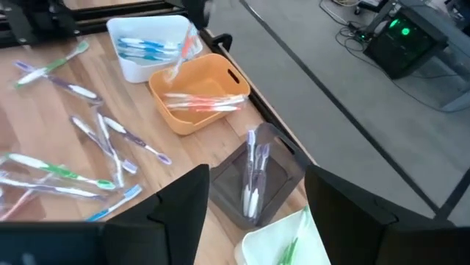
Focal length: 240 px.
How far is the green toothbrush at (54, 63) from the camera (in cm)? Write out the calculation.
True size ≈ 18.1 cm
Edge pixels: (16, 87), (87, 43)
Size in the image = √((87 - 16)² + (87 - 43)²) = 84 px
Depth = focal length × true size / size in the image = 240 × 18.1 / 84 = 51.7 cm
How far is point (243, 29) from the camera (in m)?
2.28
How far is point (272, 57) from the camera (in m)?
2.19
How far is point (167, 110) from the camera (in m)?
0.48
